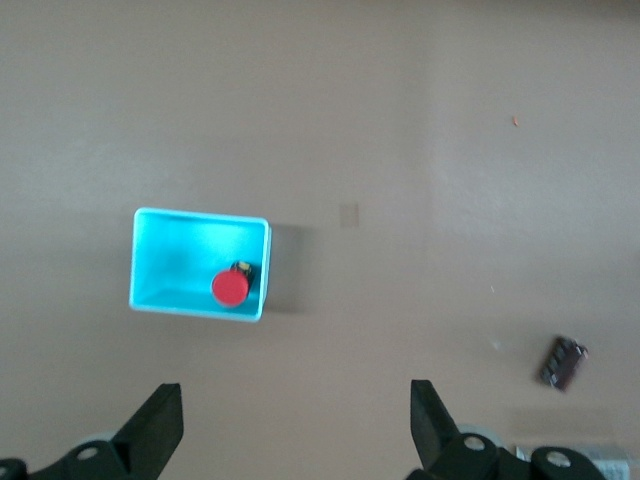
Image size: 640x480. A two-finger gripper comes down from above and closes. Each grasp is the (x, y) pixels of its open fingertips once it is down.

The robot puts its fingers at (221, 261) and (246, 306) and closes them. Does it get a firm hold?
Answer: Yes

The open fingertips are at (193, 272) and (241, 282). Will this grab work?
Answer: No

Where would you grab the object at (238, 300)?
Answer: [[220, 260], [252, 304]]

